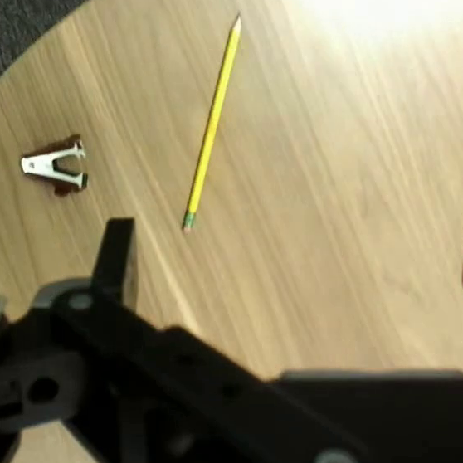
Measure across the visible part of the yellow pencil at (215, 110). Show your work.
Real size ≈ 18.7 cm
Endpoints: (186, 231), (239, 15)
Size in pixels = √((239 - 186)² + (231 - 15)²) = 222 px
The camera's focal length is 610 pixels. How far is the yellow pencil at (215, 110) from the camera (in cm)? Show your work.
Depth = focal length · real size / size in pixels = 610 · 18.7 / 222 = 51.4 cm
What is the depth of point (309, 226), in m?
0.525
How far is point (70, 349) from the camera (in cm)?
10.8
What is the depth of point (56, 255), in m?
0.540
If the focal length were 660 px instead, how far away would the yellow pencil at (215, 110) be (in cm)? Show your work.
Depth = focal length · real size / size in pixels = 660 · 18.7 / 222 = 55.6 cm
